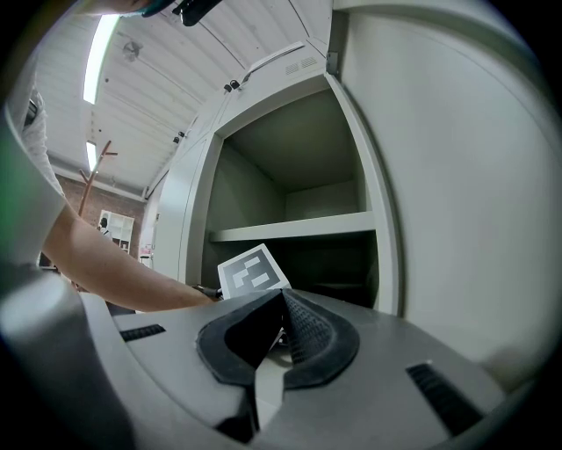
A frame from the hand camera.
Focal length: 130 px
Give the depth of point (328, 271) relative to the camera. [cm] Leave out the unit. -> 45.5
Hey, which is nearer the camera, point (367, 169) or point (178, 272)? -> point (367, 169)
So how far is point (194, 279) from point (328, 271)? [cm] Leave out the unit. -> 42.2
What distance is point (194, 279) from the camera at? [cm] Leave out the unit. -> 18.3
Please estimate how far point (314, 264) lies from point (236, 115). [cm] Leave out the unit. -> 50.4
How far is point (314, 264) from me, looking through this camera? [cm] Leave out the unit. -> 48.4
i need the depth for point (184, 211)
[cm] Leave out the unit. -> 21.5
What depth would a depth sensor at the camera report for point (236, 115)? [cm] Leave out the unit. -> 20.7
